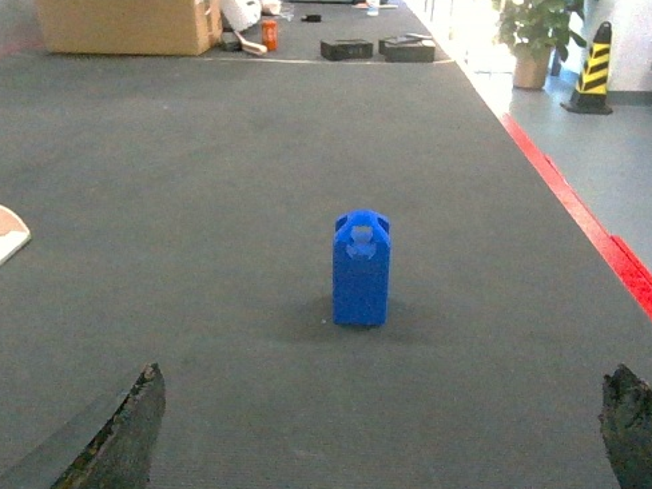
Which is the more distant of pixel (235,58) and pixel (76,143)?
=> pixel (235,58)
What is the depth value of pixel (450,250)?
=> 57.5 centimetres
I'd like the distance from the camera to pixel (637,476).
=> 8.7 centimetres
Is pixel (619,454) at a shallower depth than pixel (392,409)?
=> yep
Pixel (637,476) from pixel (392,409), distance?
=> 29.7 centimetres
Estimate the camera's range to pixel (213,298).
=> 49.2 centimetres
